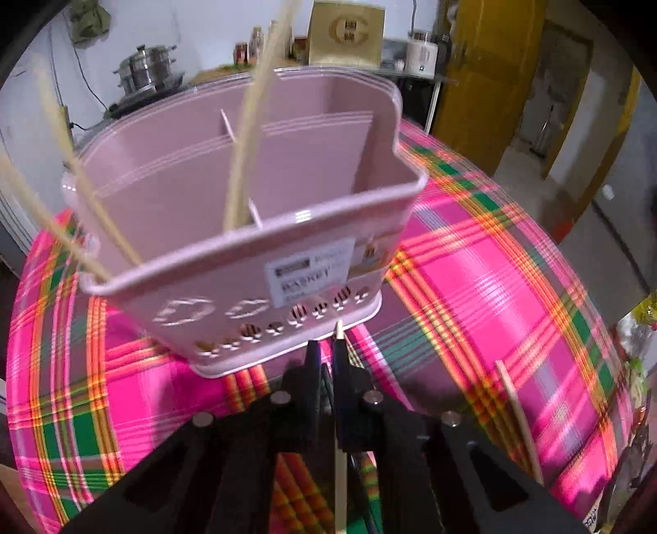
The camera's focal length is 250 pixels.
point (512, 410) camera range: 133 millimeters.
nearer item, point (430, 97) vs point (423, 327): Point (423, 327).
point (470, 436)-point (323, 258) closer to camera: Point (470, 436).
